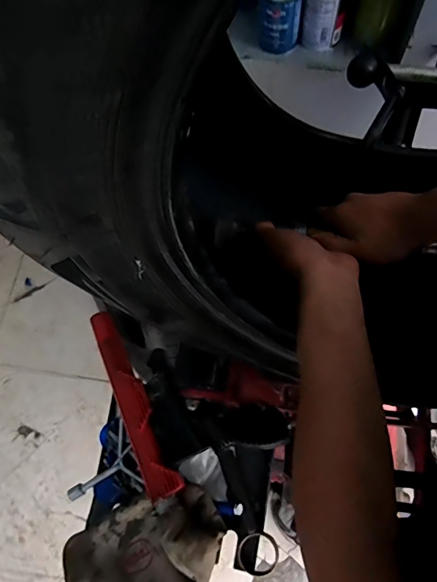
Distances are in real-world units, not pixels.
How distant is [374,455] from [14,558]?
141.7cm

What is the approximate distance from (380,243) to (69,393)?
1435mm

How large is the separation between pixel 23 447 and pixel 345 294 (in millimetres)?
1384

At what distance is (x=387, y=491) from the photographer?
1.122ft

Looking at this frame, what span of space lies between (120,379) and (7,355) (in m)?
1.220

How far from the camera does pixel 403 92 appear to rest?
21.33 inches

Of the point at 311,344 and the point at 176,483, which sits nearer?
the point at 311,344

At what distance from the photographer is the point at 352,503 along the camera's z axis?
1.041ft

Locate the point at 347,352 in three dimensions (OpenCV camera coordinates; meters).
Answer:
(0.109, 0.052, 0.361)

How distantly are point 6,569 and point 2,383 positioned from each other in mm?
582

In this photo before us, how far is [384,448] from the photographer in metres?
0.353

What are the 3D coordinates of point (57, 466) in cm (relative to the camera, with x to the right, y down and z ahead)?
(-55.5, 60.9, 149.6)

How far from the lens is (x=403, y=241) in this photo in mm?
435

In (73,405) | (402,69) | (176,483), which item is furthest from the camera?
(73,405)

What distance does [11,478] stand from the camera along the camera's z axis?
1414 mm

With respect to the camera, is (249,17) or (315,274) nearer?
(315,274)

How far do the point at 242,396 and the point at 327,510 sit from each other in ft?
0.854

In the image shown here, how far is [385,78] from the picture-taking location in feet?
1.871

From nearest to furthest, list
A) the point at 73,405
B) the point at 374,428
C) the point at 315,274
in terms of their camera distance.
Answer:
the point at 374,428 → the point at 315,274 → the point at 73,405

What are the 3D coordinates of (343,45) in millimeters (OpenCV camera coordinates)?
(196, -380, 699)

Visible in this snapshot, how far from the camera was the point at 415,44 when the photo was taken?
62.6cm

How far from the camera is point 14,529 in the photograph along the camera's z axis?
134.3 centimetres

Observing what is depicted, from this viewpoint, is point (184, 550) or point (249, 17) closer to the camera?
point (184, 550)
